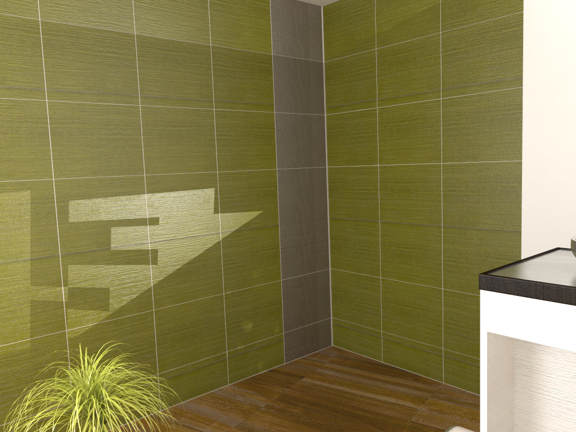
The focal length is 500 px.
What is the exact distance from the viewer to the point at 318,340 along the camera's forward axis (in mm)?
4079

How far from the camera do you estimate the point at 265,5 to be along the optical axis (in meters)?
3.55

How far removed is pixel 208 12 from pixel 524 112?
2.05 metres

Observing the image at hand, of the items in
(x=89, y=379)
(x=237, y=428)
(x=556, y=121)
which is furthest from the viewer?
(x=237, y=428)

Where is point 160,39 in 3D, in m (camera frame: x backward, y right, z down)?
(-3.04, -0.78, -1.08)

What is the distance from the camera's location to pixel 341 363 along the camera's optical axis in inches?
150

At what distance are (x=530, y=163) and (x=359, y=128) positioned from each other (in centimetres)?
129

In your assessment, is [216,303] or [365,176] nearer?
[216,303]

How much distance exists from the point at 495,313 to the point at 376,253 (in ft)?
6.86

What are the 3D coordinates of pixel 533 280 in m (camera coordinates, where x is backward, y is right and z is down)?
(-1.58, 0.78, 0.20)

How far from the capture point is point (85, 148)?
9.13ft

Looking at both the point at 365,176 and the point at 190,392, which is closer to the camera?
the point at 190,392

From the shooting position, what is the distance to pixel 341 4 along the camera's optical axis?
3.77 meters

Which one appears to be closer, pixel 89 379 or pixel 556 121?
pixel 89 379

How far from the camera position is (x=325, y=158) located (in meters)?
4.03

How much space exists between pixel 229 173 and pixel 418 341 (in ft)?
5.82

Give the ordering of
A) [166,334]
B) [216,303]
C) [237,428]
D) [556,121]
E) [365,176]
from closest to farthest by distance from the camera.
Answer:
[556,121]
[237,428]
[166,334]
[216,303]
[365,176]

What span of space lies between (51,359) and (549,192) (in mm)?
2894

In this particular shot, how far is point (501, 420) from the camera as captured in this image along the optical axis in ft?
5.88

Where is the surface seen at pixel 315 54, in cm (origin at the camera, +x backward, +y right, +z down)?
(-389, 21, -126)

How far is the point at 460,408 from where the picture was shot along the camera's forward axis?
3057 mm

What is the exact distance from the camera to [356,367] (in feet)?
12.3

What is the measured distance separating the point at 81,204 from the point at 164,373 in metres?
1.19
